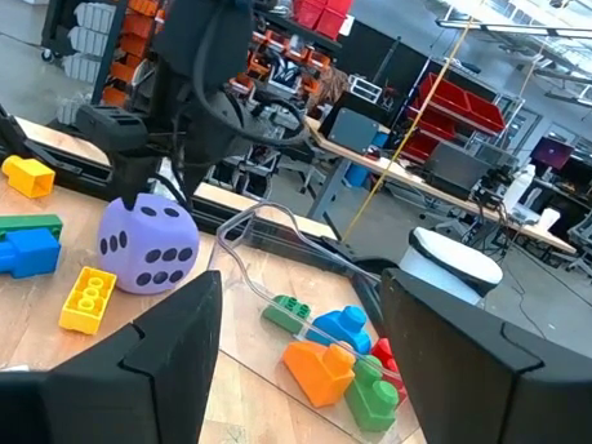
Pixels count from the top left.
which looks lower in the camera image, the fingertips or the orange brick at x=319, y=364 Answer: The orange brick at x=319, y=364.
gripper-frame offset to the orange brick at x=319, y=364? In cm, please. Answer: Right by 4cm, down by 21cm, forward by 22cm.
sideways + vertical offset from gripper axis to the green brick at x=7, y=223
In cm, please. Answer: Left by 25cm, down by 9cm.
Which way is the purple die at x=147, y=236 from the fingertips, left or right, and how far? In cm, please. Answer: Left by 12cm.
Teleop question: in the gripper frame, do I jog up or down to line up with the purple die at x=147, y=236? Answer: Down.
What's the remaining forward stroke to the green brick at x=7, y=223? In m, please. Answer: 0.26m.
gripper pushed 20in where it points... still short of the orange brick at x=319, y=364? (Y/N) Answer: N.
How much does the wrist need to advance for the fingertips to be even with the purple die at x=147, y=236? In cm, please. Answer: 27cm.
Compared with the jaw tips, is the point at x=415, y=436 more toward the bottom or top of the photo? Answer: Bottom.
